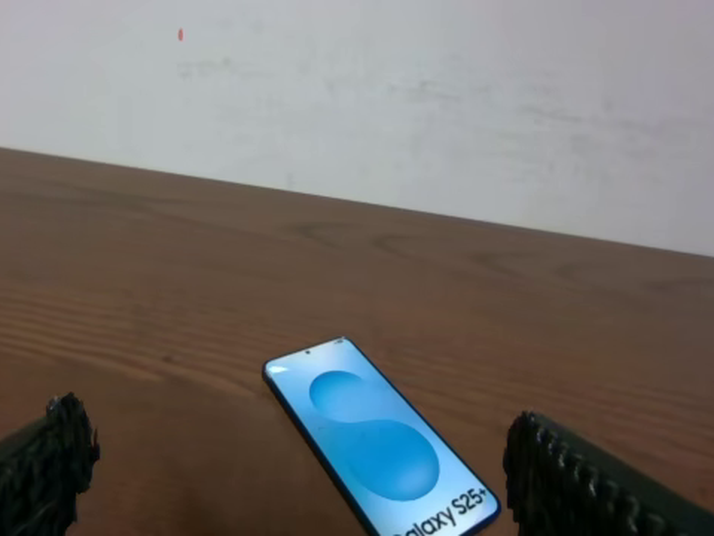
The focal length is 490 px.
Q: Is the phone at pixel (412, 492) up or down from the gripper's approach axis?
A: down
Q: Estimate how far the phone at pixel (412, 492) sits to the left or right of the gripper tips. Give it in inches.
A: right by 2.5 in
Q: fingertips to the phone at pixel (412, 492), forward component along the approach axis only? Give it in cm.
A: about 11.3 cm
